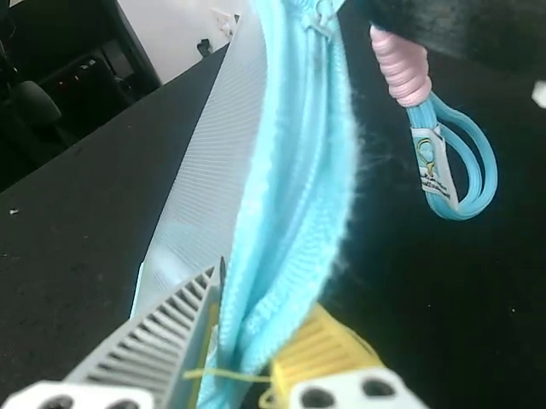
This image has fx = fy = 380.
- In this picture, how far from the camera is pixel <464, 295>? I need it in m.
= 0.229
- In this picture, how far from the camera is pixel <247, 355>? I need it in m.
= 0.098
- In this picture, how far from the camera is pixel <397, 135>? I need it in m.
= 0.345
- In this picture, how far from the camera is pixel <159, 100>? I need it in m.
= 0.638
